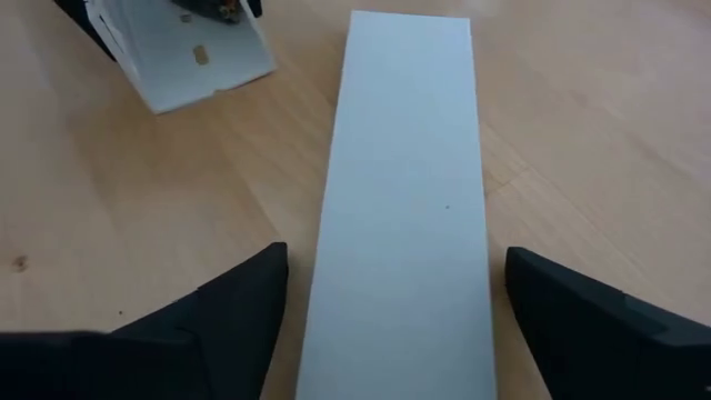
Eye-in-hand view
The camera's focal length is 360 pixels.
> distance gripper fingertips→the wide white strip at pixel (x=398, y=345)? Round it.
1 in
